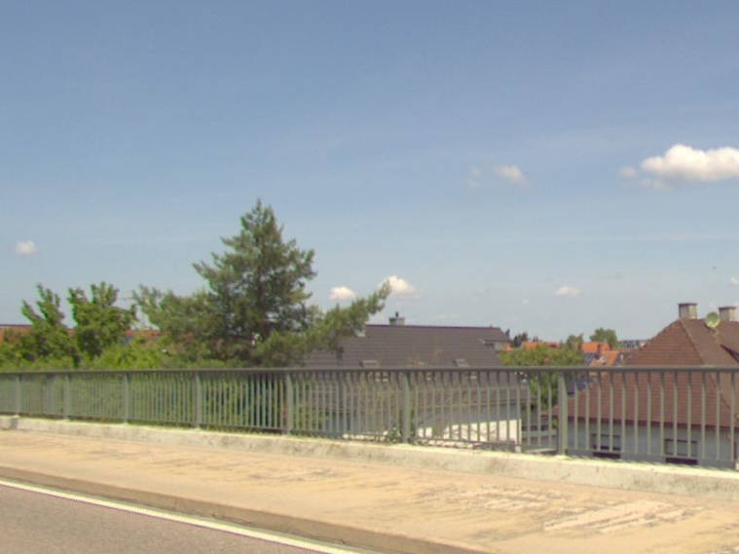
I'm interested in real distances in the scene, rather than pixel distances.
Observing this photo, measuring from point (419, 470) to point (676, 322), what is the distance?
2953cm

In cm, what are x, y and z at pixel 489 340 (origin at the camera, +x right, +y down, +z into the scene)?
(703, 363, 5717)

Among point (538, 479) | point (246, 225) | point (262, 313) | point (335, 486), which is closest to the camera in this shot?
point (538, 479)

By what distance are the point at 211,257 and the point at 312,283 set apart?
2.15 m

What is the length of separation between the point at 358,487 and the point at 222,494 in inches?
53.3

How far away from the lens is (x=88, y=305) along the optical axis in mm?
37850

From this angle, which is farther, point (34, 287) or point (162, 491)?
point (34, 287)

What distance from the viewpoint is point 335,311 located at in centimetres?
2358

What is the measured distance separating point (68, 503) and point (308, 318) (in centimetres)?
1212

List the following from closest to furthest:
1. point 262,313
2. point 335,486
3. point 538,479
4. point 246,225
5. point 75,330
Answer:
point 538,479
point 335,486
point 246,225
point 262,313
point 75,330

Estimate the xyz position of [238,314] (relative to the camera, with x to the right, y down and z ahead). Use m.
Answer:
(-2.68, 0.82, 21.60)

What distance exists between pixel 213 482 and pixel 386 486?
7.03 ft

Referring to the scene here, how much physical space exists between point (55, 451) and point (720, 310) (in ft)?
104

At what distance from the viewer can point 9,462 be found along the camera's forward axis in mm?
14345

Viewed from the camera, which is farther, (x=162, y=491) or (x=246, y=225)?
(x=246, y=225)

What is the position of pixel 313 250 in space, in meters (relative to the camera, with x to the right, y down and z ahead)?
(-1.17, -0.53, 22.15)

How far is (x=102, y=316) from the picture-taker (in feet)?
119

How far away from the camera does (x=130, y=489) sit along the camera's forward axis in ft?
35.5

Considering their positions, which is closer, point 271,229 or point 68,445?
point 68,445

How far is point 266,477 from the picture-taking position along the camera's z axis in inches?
443

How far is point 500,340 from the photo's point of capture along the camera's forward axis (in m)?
58.0

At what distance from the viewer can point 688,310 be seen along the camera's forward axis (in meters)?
38.7

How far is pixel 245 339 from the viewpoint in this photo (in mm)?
22321
